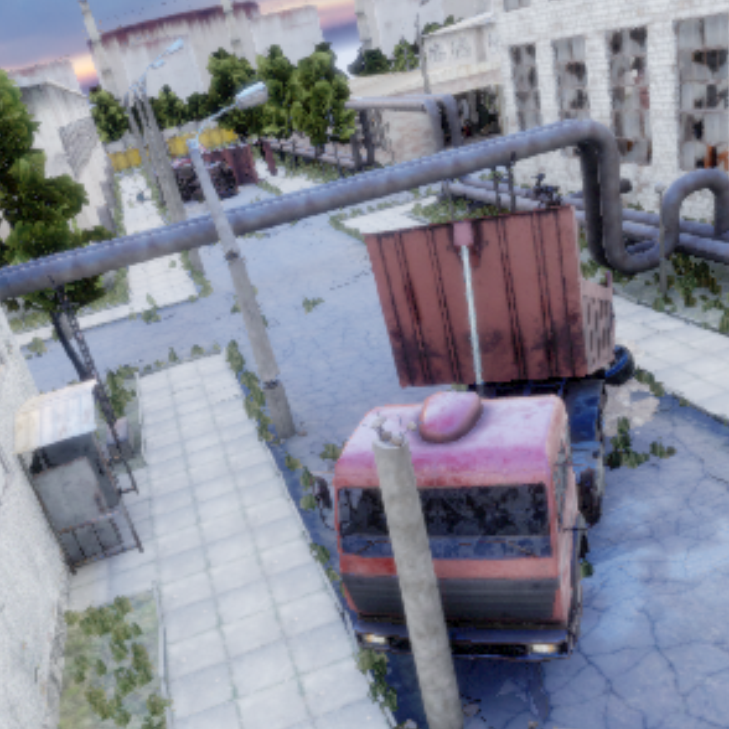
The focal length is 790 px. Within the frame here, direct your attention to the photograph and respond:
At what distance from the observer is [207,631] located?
44.4 ft

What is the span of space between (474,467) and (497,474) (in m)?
0.29

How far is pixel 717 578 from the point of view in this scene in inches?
472

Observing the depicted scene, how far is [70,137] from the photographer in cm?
5092

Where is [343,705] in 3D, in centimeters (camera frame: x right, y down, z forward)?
(-31, 505, 1112)

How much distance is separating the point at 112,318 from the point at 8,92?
1521cm

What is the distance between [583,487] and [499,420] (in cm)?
140

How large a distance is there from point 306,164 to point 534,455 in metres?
70.9

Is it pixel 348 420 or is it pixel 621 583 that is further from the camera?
pixel 348 420

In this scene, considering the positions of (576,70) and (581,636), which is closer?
(581,636)

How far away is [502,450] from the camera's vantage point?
960 cm

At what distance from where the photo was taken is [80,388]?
57.5 feet

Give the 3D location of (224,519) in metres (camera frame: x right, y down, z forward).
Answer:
(-3.08, 3.48, 17.17)

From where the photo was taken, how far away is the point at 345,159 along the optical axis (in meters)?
62.9

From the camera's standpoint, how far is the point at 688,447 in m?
15.9

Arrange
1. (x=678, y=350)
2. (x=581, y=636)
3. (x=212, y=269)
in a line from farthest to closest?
1. (x=212, y=269)
2. (x=678, y=350)
3. (x=581, y=636)

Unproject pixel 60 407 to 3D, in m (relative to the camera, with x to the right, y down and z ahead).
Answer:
(-6.21, 0.98, 16.36)

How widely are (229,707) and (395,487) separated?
18.2 ft

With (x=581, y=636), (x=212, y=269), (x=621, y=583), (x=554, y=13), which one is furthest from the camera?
(x=212, y=269)

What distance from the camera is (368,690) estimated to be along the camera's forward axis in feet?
37.1

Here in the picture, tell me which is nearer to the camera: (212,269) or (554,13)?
(554,13)

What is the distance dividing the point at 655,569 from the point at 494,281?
5352mm

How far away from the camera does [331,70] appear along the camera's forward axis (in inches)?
2294
